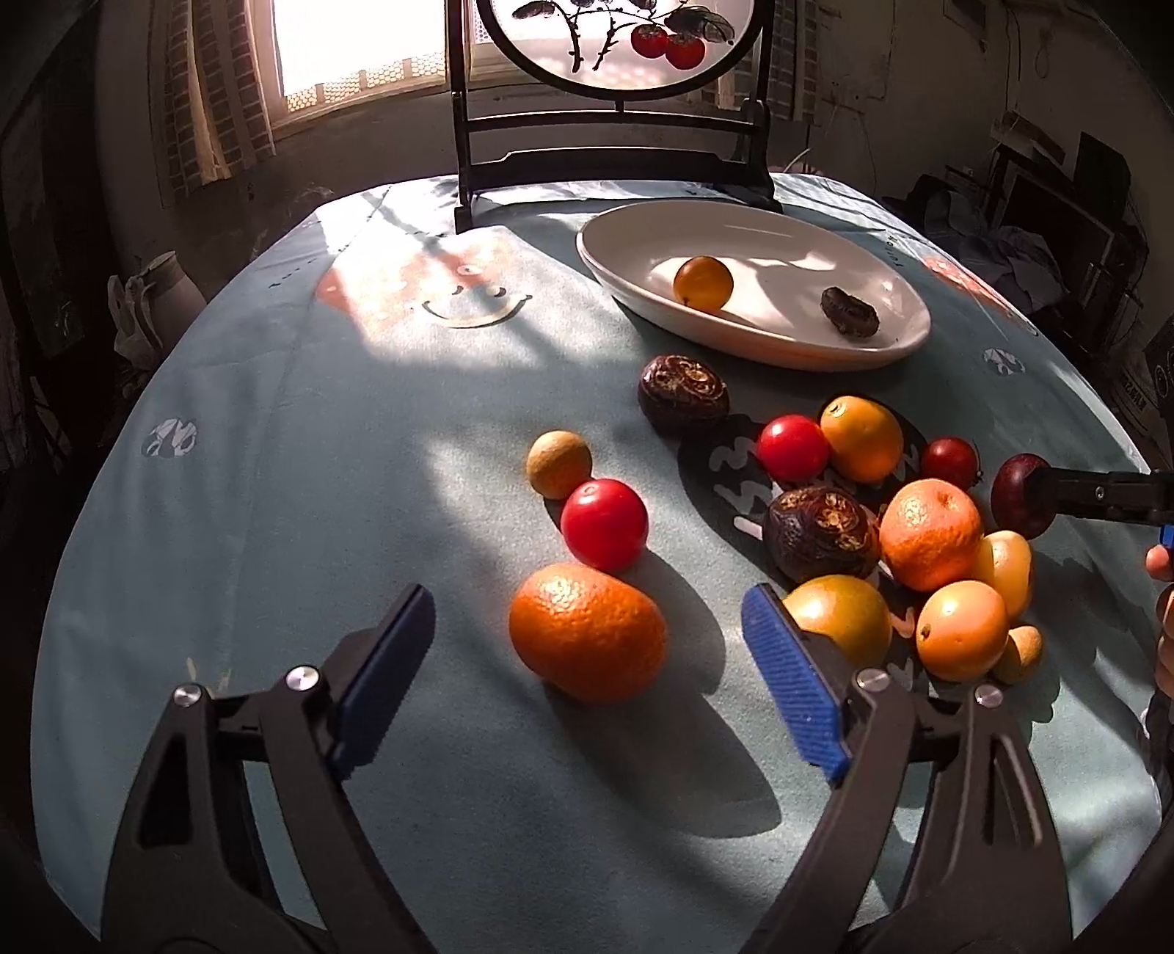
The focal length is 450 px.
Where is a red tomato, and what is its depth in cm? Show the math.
Location: (605, 518)
Endpoints: (563, 510), (646, 538)
Span in the image = √((646 − 563)² + (538 − 510)²) = 88 px
Actual span ≈ 2.9 cm
Distance from the camera = focal length × actual span / span in the image = 450 × 2.9 / 88 = 14.8 cm
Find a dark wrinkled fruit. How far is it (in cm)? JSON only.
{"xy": [817, 531], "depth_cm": 13.8}
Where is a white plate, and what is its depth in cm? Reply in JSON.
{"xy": [780, 260], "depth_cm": 33.7}
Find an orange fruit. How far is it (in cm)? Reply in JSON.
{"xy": [585, 630], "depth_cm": 10.3}
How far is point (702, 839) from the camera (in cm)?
9.4
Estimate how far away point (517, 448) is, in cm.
19.3
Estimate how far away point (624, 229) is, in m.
0.323
